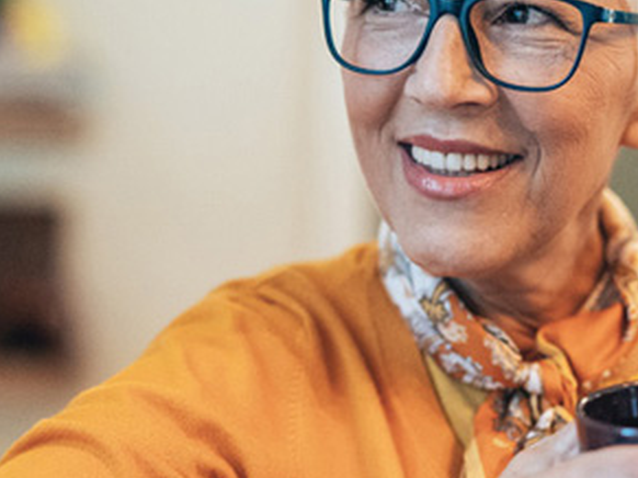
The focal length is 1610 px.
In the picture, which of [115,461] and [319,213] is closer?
[115,461]

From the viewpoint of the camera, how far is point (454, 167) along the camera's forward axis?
1.11 metres

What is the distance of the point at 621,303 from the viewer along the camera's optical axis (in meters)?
1.22

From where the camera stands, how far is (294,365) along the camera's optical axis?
3.60ft

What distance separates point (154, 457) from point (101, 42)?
241 centimetres

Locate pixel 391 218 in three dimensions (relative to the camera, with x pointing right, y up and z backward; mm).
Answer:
(51, 15, -1144)

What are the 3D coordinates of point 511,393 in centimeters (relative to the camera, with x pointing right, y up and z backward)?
(14, -11, -113)

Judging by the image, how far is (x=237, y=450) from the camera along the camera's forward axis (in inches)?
40.5

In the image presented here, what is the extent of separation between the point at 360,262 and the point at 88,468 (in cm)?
34

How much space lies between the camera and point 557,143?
44.1 inches

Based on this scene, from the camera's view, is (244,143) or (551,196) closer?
(551,196)

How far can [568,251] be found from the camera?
122 cm

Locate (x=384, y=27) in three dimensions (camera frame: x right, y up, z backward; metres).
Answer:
(0.05, 0.15, -1.13)

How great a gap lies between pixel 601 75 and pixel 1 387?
7.16 feet

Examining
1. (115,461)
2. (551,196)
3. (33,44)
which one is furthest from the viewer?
(33,44)

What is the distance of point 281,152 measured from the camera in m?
3.33

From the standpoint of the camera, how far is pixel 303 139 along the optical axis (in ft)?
10.9

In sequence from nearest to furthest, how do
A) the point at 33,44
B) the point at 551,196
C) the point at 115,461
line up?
the point at 115,461, the point at 551,196, the point at 33,44

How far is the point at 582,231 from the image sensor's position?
4.04 ft

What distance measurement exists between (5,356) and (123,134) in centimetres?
51

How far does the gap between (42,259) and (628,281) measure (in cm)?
221

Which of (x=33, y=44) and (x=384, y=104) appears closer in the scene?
(x=384, y=104)

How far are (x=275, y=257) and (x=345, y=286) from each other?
85.2 inches
